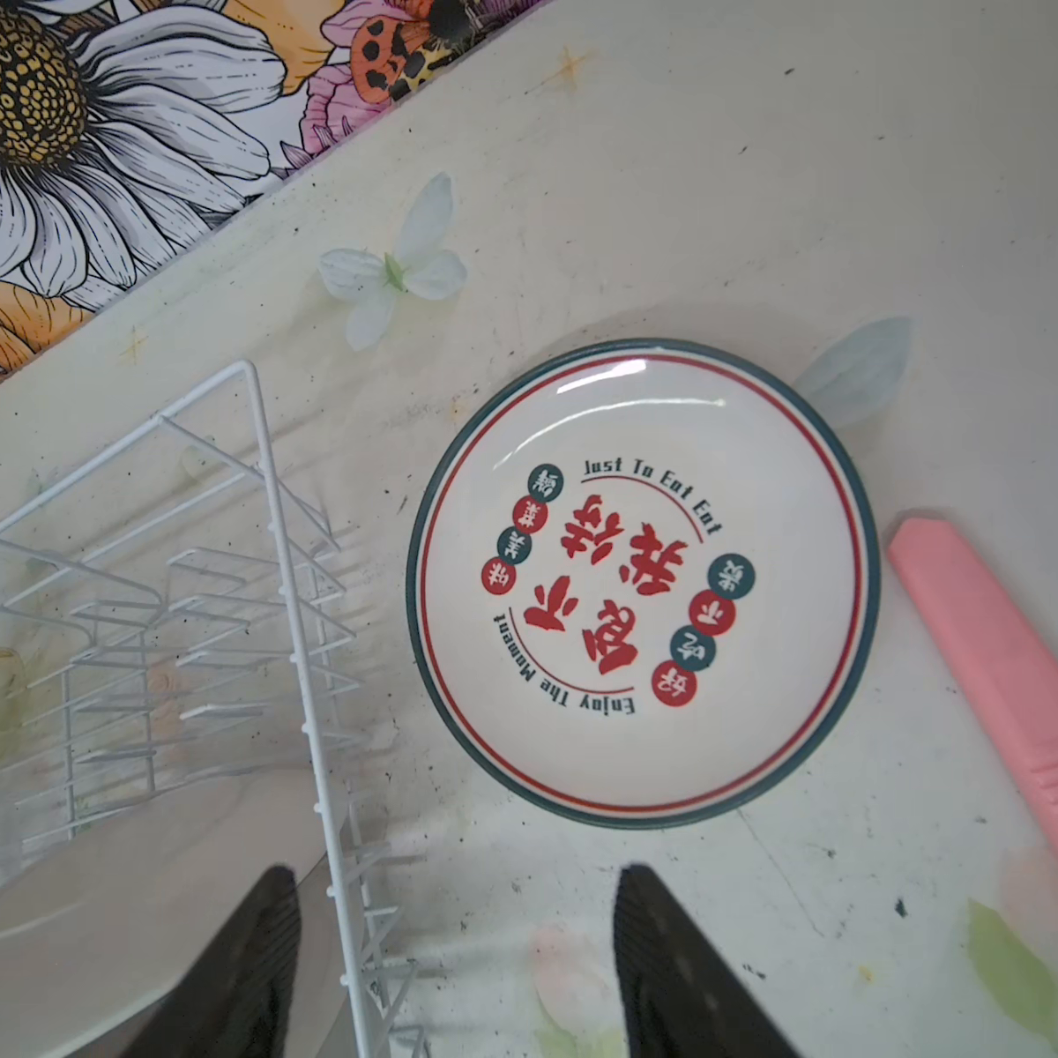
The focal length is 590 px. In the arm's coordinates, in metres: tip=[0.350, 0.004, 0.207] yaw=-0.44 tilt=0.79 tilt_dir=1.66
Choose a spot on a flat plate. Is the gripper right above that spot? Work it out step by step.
Flat plate: at (642, 587)
Spot straight below the gripper: (641, 765)
Error right in the image ≈ 0.004 m
Error up in the image ≈ 0.071 m
Image right, in the arm's axes = (cos(yaw), sin(yaw)) = (cos(-0.44), sin(-0.44)) = (0.905, -0.426)
Image up, in the arm's axes = (-sin(yaw), cos(yaw)) = (0.426, 0.905)
Move = error right × image right + error up × image up = 0.004 × (0.905, -0.426) + 0.071 × (0.426, 0.905) = (0.034, 0.063) m
Goal = tip + move = (0.350, 0.004) + (0.034, 0.063) = (0.384, 0.067) m
Length of the move = √(0.034² + 0.063²) = 0.072 m
Lined up (within 0.02 m)? 0.072 ≥ 0.02, so no
